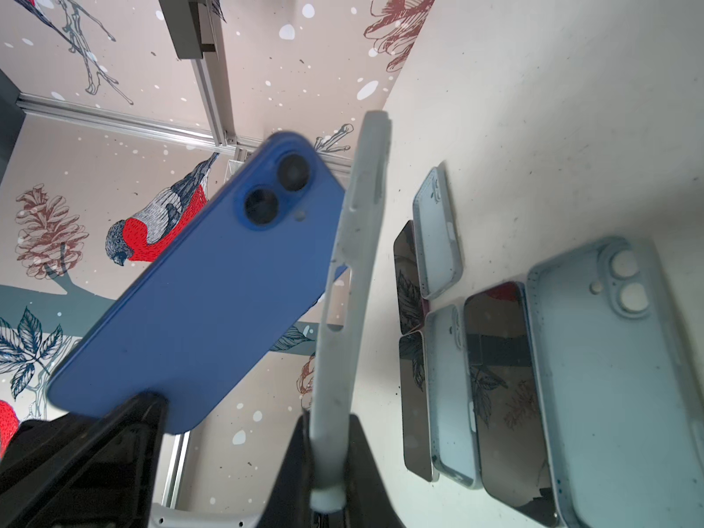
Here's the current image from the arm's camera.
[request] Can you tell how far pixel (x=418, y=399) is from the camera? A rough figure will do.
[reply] About 14 inches
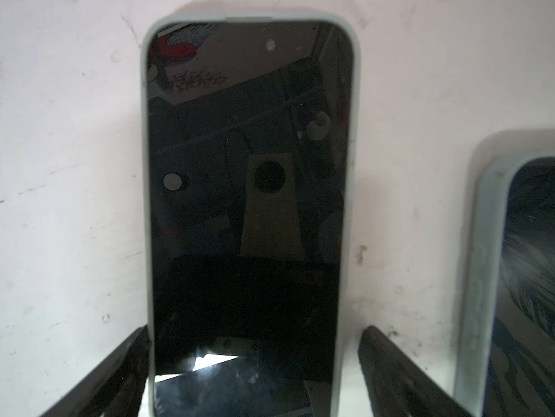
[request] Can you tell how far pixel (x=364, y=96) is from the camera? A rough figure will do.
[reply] About 3 inches
